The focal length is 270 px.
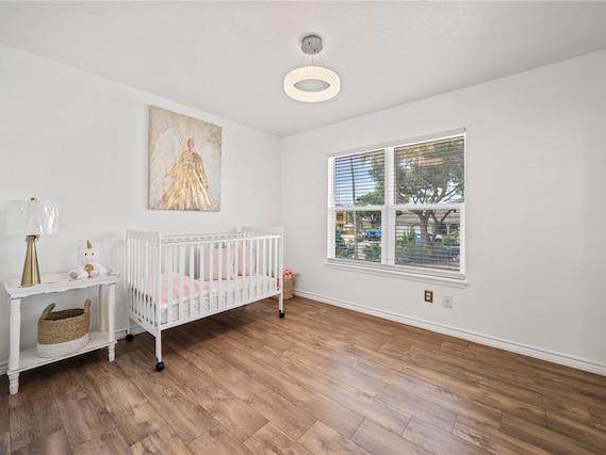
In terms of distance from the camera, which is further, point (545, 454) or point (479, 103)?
point (479, 103)

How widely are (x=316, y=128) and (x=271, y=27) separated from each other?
1.80m

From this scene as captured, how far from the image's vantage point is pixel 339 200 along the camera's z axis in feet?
10.5

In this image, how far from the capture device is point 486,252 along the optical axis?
7.21 ft

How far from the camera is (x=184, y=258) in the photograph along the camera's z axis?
8.92 ft

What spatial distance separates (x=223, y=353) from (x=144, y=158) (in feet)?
6.01

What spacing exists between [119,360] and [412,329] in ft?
7.90

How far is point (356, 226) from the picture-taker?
3066 millimetres

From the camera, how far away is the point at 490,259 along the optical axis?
218 centimetres

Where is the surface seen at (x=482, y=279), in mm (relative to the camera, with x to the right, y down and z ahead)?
(1505, 436, 2212)

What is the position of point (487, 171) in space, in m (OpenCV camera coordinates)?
(1.52, -0.47, 2.18)

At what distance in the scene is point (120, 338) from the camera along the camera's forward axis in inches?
90.3

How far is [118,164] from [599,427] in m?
3.54

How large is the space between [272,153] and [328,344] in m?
2.53

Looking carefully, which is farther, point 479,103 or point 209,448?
point 479,103

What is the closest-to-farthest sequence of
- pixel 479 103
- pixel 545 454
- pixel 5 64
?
1. pixel 545 454
2. pixel 5 64
3. pixel 479 103

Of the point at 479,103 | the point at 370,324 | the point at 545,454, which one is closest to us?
the point at 545,454

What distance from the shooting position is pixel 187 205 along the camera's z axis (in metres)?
2.74

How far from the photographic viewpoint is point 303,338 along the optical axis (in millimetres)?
2311

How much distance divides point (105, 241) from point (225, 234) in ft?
3.39

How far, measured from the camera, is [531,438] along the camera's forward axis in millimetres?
1253

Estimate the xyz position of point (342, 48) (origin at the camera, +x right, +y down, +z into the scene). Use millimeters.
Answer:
(264, -1192, 1775)

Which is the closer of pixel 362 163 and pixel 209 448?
pixel 209 448
